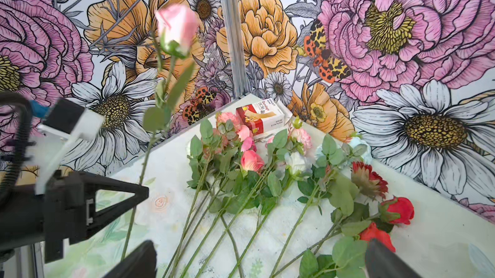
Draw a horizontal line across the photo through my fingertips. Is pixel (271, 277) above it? No
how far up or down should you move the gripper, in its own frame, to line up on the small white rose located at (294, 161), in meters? 0.205 meters down
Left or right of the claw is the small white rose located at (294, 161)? Right
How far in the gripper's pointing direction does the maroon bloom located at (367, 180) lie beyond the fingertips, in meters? 0.297 meters
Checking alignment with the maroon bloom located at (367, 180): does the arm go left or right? Right
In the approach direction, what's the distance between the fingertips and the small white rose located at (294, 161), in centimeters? 35.9 centimeters
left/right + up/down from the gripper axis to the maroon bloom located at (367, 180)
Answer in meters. 0.230 meters right, then 0.208 meters down
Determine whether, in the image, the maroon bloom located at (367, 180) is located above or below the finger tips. Above
